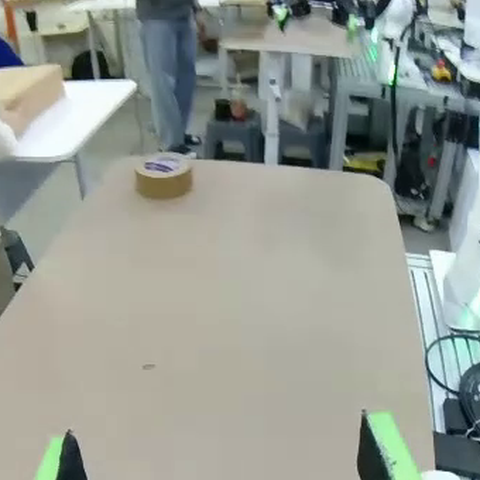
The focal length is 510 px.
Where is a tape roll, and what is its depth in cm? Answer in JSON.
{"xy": [165, 177], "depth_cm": 94.4}
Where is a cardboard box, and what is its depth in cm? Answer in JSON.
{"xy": [30, 89], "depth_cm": 132.7}
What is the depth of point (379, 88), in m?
2.038
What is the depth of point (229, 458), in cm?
53.4
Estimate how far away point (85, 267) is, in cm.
81.2
